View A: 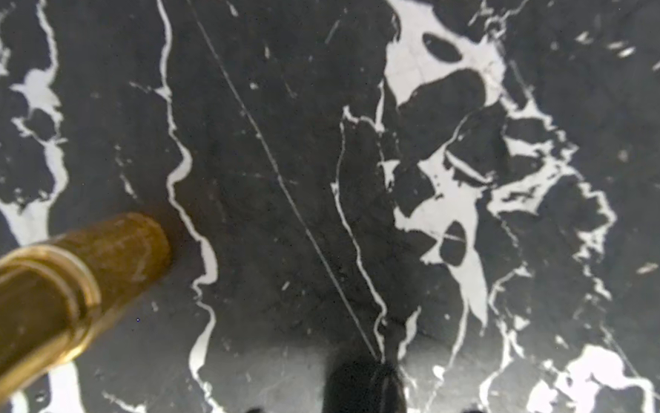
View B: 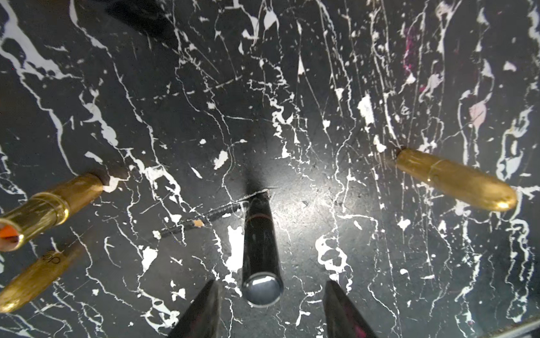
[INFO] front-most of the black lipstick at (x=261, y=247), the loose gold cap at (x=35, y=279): The black lipstick
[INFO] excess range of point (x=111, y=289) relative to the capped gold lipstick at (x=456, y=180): 6 cm
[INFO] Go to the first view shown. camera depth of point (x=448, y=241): 12 cm
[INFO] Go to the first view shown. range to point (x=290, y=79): 11 cm
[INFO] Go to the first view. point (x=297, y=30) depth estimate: 11 cm
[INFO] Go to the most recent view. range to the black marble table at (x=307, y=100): 15 cm
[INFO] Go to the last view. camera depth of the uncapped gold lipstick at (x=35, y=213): 11 cm
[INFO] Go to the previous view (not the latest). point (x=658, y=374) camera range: 12 cm
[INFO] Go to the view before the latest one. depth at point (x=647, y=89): 11 cm
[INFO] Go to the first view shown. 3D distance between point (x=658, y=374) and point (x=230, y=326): 10 cm
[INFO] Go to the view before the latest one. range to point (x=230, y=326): 12 cm
